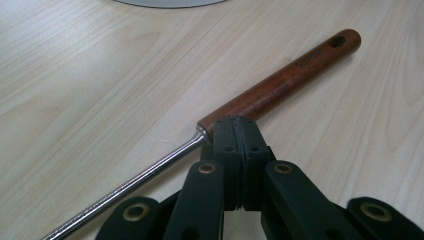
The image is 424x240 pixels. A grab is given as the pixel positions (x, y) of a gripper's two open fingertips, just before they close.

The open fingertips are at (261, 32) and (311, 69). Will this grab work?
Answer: No

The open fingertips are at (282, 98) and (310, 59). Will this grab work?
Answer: No

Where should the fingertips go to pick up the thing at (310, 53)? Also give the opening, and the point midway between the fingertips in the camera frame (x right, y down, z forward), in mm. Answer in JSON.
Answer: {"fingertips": [[276, 58], [320, 100]], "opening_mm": 41, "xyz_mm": [56, -28, 142]}

